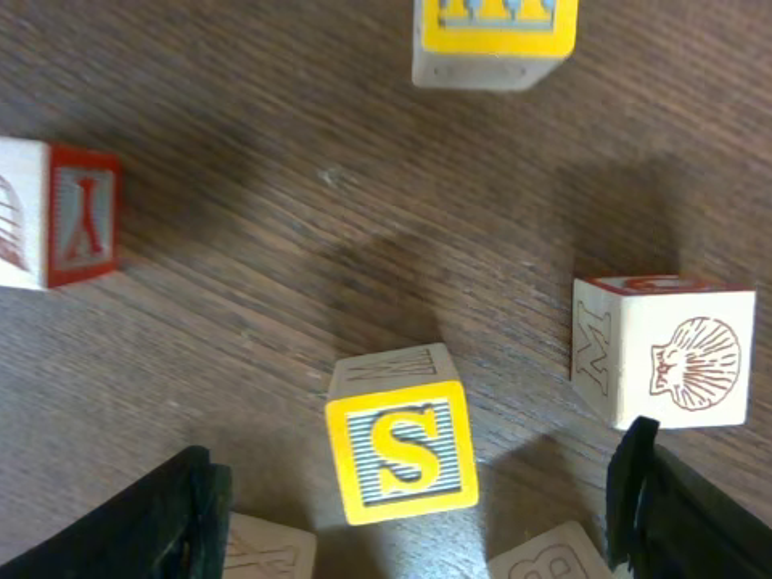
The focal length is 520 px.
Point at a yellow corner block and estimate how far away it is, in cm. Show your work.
Position in the image: (468, 26)
Edges: (422, 28), (574, 28)
Apparent size = 574 − 422 = 152 px
Real size ≈ 2.9 cm
Depth = focal length × real size ÷ apparent size = 520 × 2.9 ÷ 152 = 9.9 cm
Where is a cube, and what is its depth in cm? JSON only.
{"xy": [661, 351], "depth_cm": 11.0}
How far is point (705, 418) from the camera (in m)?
0.11
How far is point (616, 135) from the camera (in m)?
0.13
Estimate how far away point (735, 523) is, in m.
0.06
